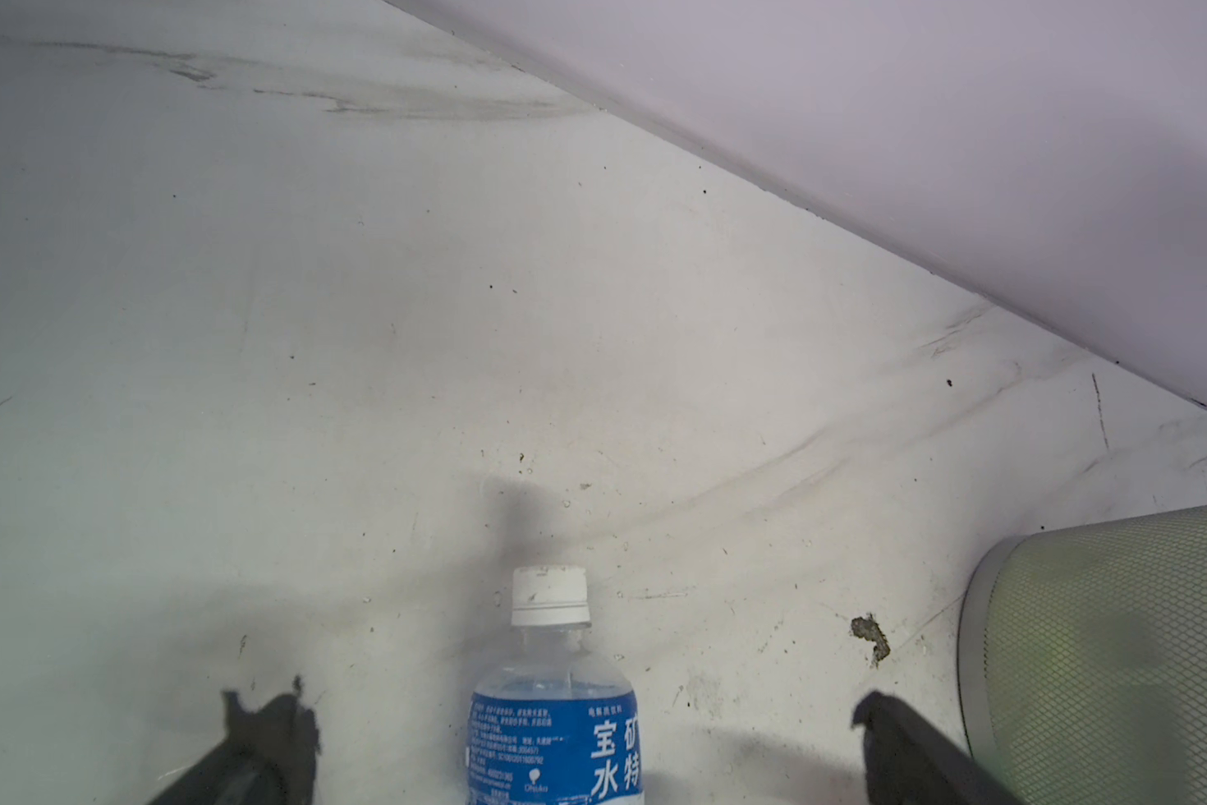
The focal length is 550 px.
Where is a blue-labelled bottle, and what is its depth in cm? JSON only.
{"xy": [555, 775], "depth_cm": 17.9}
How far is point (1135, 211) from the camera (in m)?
0.412
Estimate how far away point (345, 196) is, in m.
0.265
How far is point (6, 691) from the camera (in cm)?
17.6
